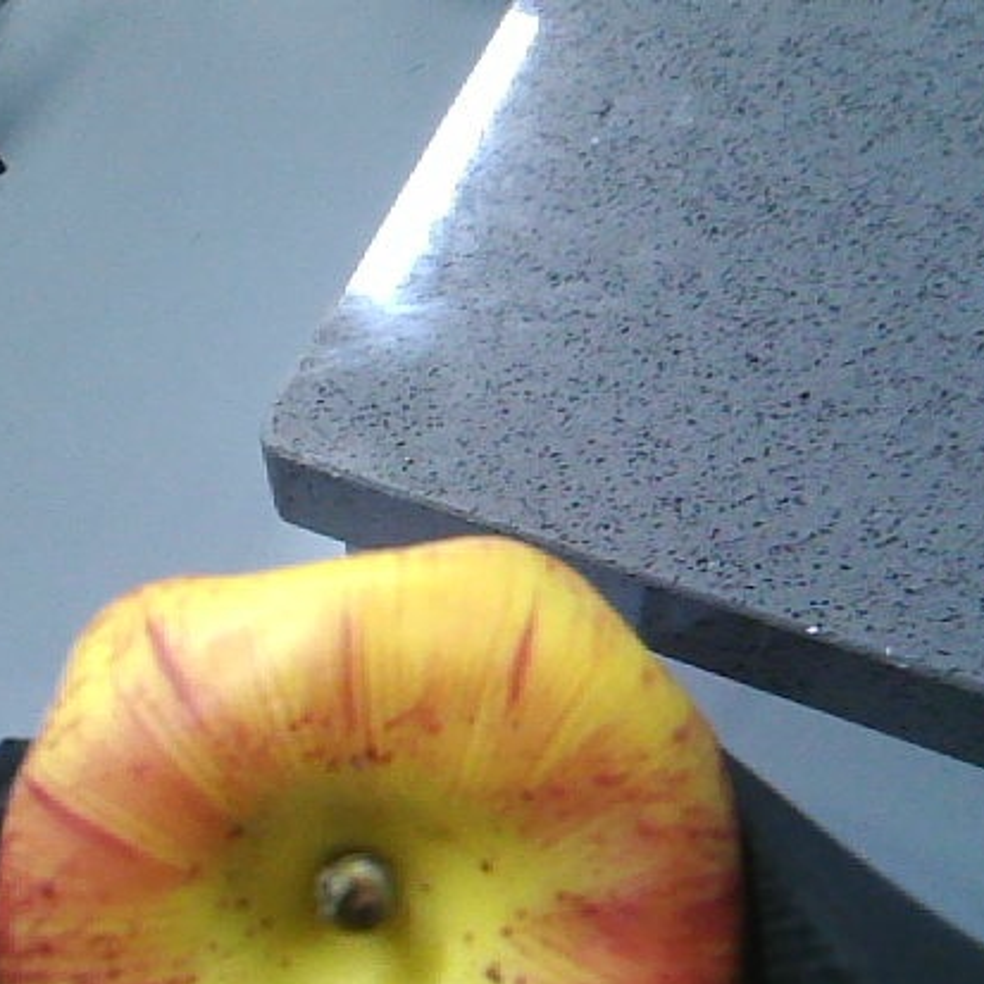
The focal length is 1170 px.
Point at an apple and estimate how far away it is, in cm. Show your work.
Position in the image: (368, 847)
Endpoints: (1, 841), (737, 841)
Span in pixels = 737 - 1 = 736 px
Actual span ≈ 5.8 cm
Distance from the camera = focal length * actual span / span in pixels = 1170 * 5.8 / 736 = 9.2 cm
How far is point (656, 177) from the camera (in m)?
0.40
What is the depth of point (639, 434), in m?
0.34
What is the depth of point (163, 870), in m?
0.09
